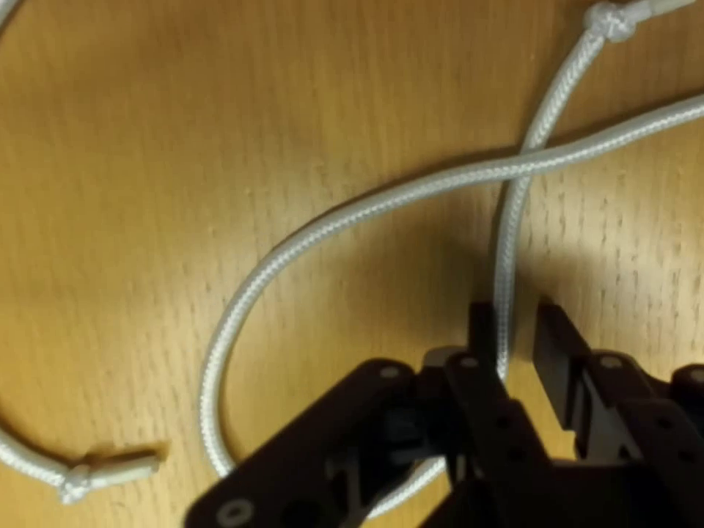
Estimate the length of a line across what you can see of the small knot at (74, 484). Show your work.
Physical size ≈ 1.3 cm
Endpoints: (60, 499), (89, 470)
Size in pixels = √((89 - 60)² + (499 - 470)²) = 41 px
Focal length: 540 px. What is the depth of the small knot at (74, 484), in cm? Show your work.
Depth = focal length · physical size / size in pixels = 540 · 1.3 / 41 = 17.1 cm
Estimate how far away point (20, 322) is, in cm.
16.6
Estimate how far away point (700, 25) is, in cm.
14.9
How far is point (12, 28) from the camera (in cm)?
14.3
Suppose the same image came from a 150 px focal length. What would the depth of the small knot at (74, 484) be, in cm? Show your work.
Depth = focal length · physical size / size in pixels = 150 · 1.3 / 41 = 4.8 cm
